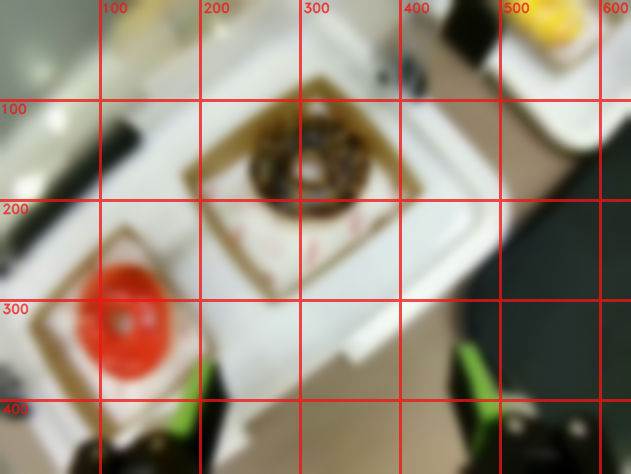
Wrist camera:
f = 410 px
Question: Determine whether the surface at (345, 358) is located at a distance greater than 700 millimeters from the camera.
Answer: No.

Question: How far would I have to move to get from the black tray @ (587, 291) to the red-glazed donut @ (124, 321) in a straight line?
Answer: ~392 millimeters.

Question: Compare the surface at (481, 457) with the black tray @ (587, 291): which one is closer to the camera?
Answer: The surface at (481, 457).

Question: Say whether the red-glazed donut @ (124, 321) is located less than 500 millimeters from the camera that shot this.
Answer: Yes.

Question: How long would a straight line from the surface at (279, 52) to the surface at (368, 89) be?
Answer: ~94 millimeters.

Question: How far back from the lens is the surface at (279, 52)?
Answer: ~364 millimeters.

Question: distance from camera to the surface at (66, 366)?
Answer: ~312 millimeters.

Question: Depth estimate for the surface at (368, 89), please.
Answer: ~346 millimeters.

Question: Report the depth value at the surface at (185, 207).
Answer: ~341 millimeters.

